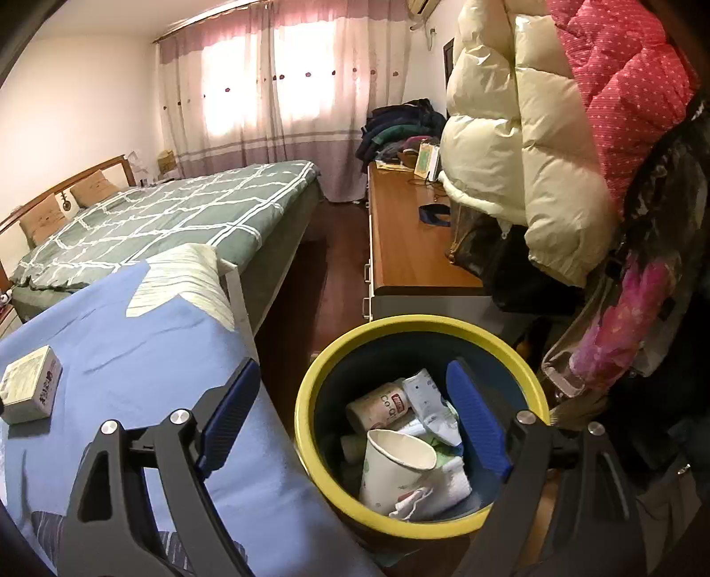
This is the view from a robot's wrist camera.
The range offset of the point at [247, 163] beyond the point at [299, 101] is 370 millimetres.
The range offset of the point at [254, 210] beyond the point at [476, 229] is 474 millimetres.
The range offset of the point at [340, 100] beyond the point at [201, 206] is 1066 millimetres.
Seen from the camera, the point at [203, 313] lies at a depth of 233 millimetres.
